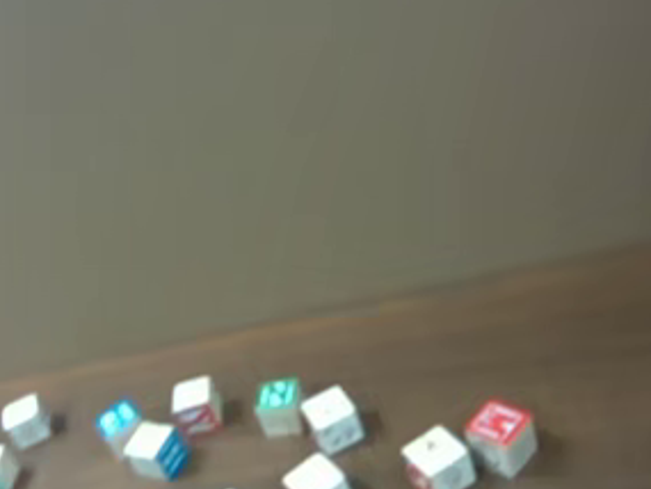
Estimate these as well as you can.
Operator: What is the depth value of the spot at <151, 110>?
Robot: Around 56.9 centimetres.
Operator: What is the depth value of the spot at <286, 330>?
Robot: Around 65.9 centimetres.
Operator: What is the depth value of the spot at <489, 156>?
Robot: Around 58.9 centimetres.
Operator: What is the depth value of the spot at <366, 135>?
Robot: Around 58.0 centimetres.
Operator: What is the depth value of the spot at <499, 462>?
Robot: Around 46.5 centimetres.
